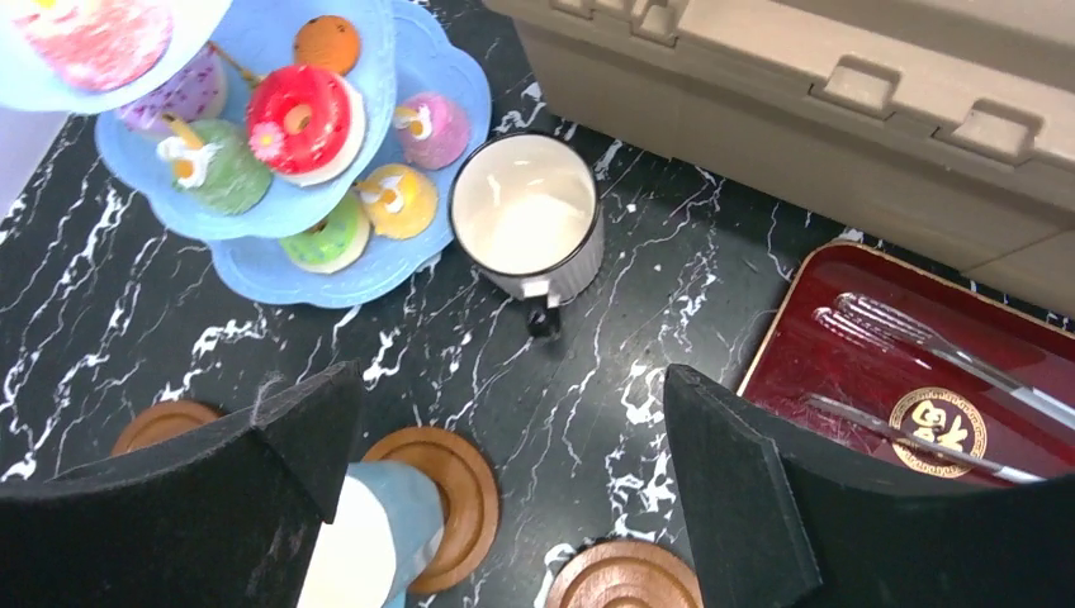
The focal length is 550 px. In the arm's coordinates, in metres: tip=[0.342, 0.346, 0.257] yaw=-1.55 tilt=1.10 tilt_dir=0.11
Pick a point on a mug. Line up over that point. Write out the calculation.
Mug: pixel (524, 212)
Where the gripper would land: (589, 409)
Offset right in the image ~ -0.025 m
Offset up in the image ~ 0.108 m
Image right, in the arm's axes = (cos(yaw), sin(yaw)) = (cos(-1.55), sin(-1.55)) = (0.021, -1.000)
Image up, in the arm's axes = (-sin(yaw), cos(yaw)) = (1.000, 0.021)
Move = offset right * image right + offset up * image up = -0.025 * (0.021, -1.000) + 0.108 * (1.000, 0.021) = (0.107, 0.027) m
New position = tip + move = (0.342, 0.346) + (0.107, 0.027) = (0.449, 0.373) m
Distance to move = sqrt(0.107**2 + 0.027**2) = 0.110 m
Already lined up (within 0.02 m)? 0.110 >= 0.02, so no
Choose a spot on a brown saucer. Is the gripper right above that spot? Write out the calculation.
Brown saucer: pixel (431, 449)
Where the gripper would land: (589, 409)
Offset right in the image ~ -0.110 m
Offset up in the image ~ -0.026 m
Image right, in the arm's axes = (cos(yaw), sin(yaw)) = (cos(-1.55), sin(-1.55)) = (0.021, -1.000)
Image up, in the arm's axes = (-sin(yaw), cos(yaw)) = (1.000, 0.021)
Move = offset right * image right + offset up * image up = -0.110 * (0.021, -1.000) + (-0.026) * (1.000, 0.021) = (-0.028, 0.109) m
New position = tip + move = (0.342, 0.346) + (-0.028, 0.109) = (0.314, 0.455) m
Distance to move = sqrt((-0.028)**2 + 0.109**2) = 0.113 m
Lined up (within 0.02 m)? 0.113 >= 0.02, so no
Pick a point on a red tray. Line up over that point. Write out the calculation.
Red tray: pixel (898, 383)
Where the gripper would land: (589, 409)
Offset right in the image ~ 0.198 m
Offset up in the image ~ 0.012 m
Image right, in the arm's axes = (cos(yaw), sin(yaw)) = (cos(-1.55), sin(-1.55)) = (0.021, -1.000)
Image up, in the arm's axes = (-sin(yaw), cos(yaw)) = (1.000, 0.021)
Move = offset right * image right + offset up * image up = 0.198 * (0.021, -1.000) + 0.012 * (1.000, 0.021) = (0.016, -0.198) m
New position = tip + move = (0.342, 0.346) + (0.016, -0.198) = (0.358, 0.148) m
Distance to move = sqrt(0.016**2 + (-0.198)**2) = 0.199 m
Already lined up (within 0.02 m)? 0.199 >= 0.02, so no
